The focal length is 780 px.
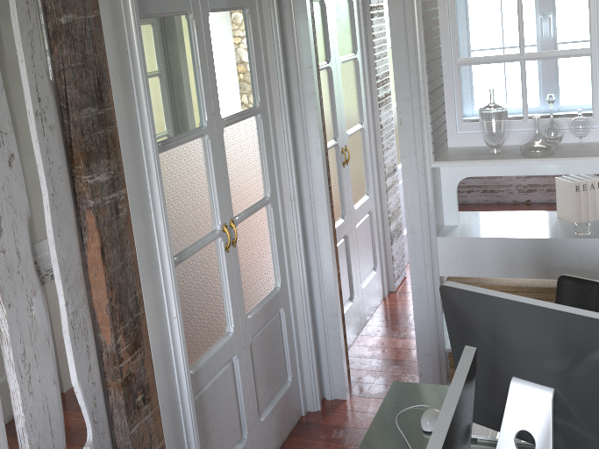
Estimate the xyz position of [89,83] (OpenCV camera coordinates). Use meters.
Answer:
(-0.61, -0.41, 2.20)

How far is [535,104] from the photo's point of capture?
360 centimetres

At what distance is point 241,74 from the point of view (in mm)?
3267

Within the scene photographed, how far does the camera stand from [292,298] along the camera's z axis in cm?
373

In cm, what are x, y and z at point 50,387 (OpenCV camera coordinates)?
(-68, 44, 213)

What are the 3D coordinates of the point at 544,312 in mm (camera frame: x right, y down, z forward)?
(553, 197, 1804)

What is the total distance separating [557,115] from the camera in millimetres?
3582

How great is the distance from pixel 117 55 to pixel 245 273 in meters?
1.27

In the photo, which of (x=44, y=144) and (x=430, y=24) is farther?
(x=430, y=24)

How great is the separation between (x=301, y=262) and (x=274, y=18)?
3.76 feet

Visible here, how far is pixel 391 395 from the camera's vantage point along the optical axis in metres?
2.48

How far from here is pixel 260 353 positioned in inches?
136

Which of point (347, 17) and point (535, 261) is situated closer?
point (535, 261)

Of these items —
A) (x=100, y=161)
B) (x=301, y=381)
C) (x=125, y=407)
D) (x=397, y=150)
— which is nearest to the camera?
(x=100, y=161)

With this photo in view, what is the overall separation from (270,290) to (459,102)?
1.26 m

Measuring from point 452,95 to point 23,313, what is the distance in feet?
7.76

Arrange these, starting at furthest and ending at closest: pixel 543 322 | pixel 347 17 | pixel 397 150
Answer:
pixel 397 150 > pixel 347 17 > pixel 543 322

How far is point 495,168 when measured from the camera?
11.8 feet

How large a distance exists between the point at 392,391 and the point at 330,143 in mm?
2048

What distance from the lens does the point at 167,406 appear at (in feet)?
8.59

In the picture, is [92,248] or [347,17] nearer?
[92,248]

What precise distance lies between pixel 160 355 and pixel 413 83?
5.36ft

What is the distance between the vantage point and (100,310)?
2322mm
